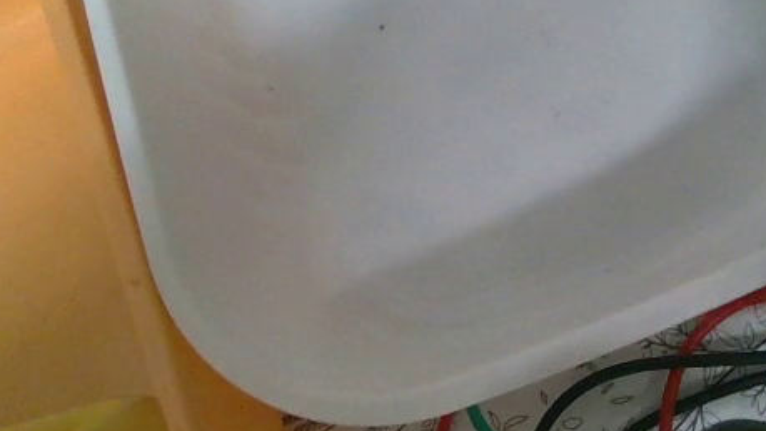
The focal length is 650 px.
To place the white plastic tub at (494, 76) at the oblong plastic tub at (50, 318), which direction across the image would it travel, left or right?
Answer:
left
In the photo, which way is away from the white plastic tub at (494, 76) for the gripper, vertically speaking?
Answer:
down
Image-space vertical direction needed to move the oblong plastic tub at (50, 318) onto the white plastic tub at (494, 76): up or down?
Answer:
up
